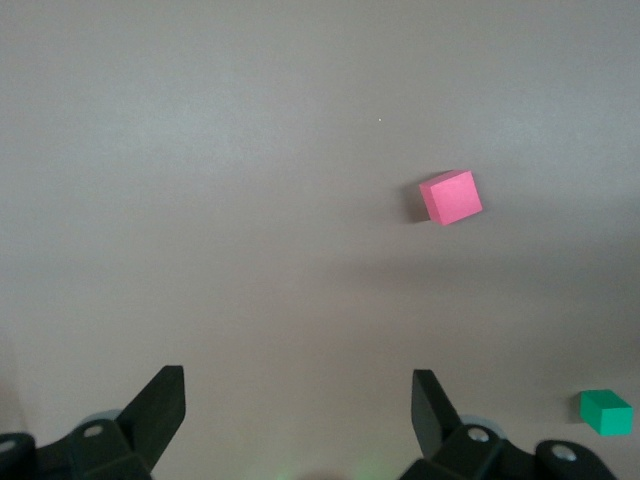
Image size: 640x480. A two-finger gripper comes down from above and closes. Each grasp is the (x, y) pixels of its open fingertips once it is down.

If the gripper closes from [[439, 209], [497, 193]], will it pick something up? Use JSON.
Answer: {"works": false, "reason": "finger_hits_object"}

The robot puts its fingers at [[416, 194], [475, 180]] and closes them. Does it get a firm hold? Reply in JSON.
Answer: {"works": true}

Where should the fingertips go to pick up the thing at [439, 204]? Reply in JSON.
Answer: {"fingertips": [[443, 166], [455, 224]]}

